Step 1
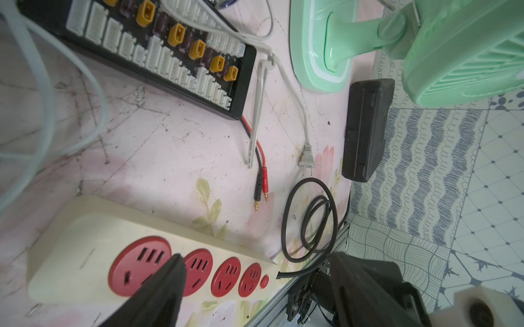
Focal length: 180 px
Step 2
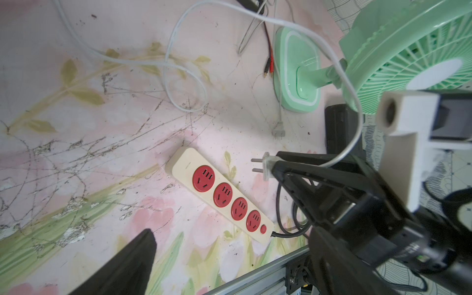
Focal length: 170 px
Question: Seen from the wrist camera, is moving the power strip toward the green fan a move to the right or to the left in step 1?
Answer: right

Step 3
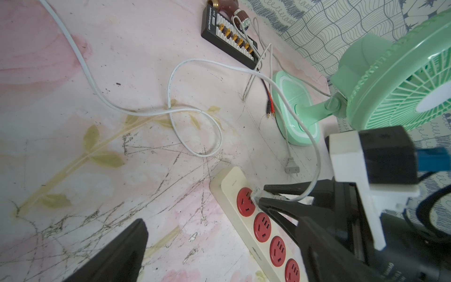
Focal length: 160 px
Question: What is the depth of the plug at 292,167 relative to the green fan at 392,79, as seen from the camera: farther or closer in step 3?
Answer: farther

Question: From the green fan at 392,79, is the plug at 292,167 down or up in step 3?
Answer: down

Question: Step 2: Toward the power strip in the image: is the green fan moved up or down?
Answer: down

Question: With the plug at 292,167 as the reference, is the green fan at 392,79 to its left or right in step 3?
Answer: right

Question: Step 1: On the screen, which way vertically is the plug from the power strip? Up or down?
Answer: up

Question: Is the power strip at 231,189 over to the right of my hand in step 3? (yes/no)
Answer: yes

